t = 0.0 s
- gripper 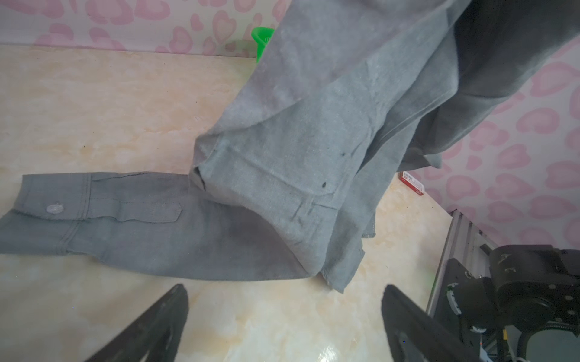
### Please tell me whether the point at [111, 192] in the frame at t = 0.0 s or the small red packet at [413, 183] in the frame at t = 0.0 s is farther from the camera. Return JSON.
{"answer": "small red packet at [413, 183] in the frame at t = 0.0 s"}

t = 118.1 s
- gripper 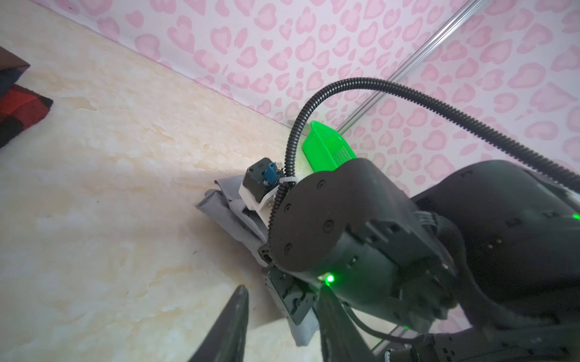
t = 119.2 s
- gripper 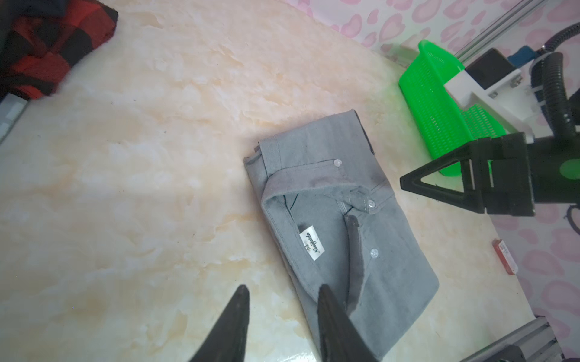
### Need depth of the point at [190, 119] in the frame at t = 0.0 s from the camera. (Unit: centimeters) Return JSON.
{"answer_cm": 38.0}

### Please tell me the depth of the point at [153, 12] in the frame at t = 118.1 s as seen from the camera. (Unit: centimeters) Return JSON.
{"answer_cm": 47.4}

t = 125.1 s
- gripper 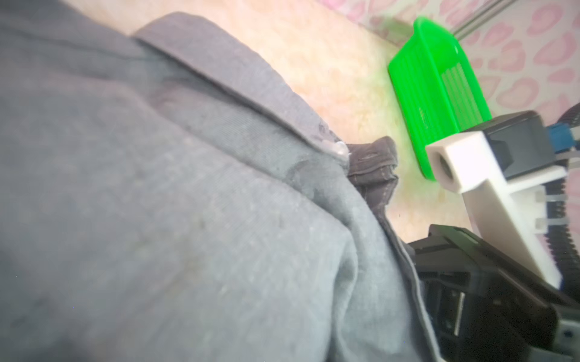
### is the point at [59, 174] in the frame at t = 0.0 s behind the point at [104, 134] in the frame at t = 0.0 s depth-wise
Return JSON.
{"answer": false}

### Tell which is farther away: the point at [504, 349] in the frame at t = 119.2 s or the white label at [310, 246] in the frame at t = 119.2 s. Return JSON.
{"answer": "point at [504, 349] in the frame at t = 119.2 s"}

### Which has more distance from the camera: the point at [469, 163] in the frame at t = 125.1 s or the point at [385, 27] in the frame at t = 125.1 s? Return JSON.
{"answer": "point at [385, 27] in the frame at t = 125.1 s"}

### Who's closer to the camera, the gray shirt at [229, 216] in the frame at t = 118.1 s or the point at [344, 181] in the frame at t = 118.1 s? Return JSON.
{"answer": "point at [344, 181] in the frame at t = 118.1 s"}

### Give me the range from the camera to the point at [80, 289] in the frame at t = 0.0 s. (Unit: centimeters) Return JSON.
{"answer_cm": 19.1}

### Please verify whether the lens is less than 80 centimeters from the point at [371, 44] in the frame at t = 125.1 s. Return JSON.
{"answer": true}

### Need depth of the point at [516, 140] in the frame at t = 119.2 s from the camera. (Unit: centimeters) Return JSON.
{"answer_cm": 16.5}

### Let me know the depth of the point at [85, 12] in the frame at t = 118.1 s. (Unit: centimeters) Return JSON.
{"answer_cm": 43.9}

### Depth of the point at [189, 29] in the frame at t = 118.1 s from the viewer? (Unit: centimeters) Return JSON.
{"answer_cm": 52.1}

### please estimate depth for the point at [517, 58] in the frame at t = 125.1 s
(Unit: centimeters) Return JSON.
{"answer_cm": 52.0}

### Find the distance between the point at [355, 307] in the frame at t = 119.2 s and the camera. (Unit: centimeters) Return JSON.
{"answer_cm": 23.1}

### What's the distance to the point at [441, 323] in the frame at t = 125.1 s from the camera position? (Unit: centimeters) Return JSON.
{"answer_cm": 12.7}

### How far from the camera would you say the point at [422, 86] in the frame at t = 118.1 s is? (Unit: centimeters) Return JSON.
{"answer_cm": 79.0}

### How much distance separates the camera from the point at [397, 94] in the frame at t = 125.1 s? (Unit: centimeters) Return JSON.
{"answer_cm": 50.6}

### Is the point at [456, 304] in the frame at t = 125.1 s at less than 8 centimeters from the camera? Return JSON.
{"answer": false}

